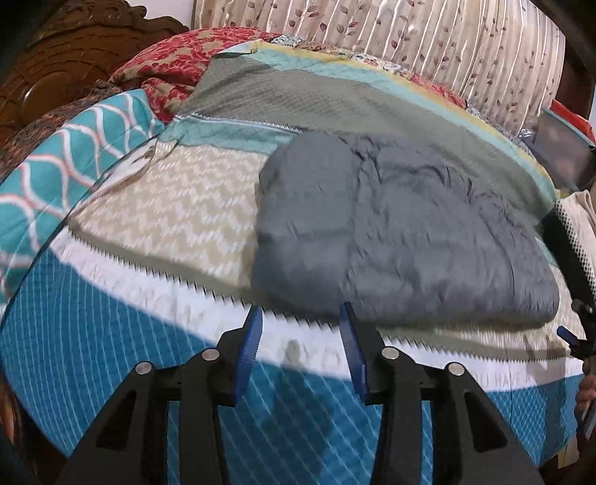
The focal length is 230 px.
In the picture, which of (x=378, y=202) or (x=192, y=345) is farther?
(x=378, y=202)

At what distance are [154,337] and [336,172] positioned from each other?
23.5 cm

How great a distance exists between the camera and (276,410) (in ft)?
0.466

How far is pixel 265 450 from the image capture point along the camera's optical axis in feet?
0.388

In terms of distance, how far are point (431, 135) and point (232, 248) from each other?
0.523 metres

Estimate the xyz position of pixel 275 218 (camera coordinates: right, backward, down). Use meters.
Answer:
(-0.017, -0.166, -0.027)

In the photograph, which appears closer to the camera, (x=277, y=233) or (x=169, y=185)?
(x=277, y=233)

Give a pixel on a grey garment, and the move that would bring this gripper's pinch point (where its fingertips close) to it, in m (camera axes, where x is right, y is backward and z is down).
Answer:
(402,231), offset (0.091, -0.054, -0.054)

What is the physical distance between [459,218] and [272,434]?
0.263 m

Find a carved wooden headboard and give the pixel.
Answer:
[75, 49]

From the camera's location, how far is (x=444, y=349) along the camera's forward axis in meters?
0.190

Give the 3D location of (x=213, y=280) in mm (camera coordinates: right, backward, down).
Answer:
(-83, -215, 26)

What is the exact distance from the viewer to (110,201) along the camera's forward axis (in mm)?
269

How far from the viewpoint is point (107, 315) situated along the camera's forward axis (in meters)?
0.165

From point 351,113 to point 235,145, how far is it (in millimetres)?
264

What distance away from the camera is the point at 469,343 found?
198 millimetres

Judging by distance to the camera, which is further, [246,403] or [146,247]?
[146,247]

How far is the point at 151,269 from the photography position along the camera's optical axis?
0.691 feet

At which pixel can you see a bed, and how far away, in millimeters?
(179,209), 274 millimeters

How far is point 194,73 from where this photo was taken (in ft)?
1.315
